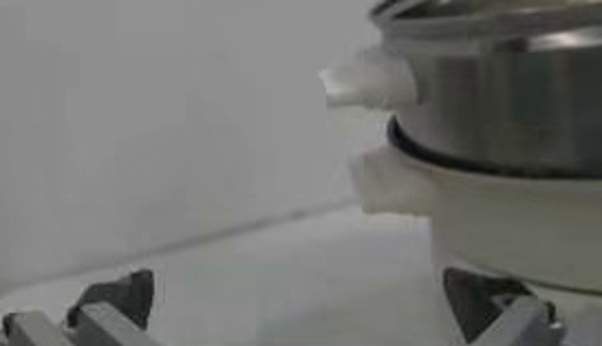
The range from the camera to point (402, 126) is 39.1 cm.
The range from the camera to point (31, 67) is 67.6 cm.
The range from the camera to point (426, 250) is 61.3 cm.
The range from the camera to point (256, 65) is 70.0 cm.
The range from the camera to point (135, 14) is 67.3 cm.
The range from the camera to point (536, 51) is 28.7 cm.
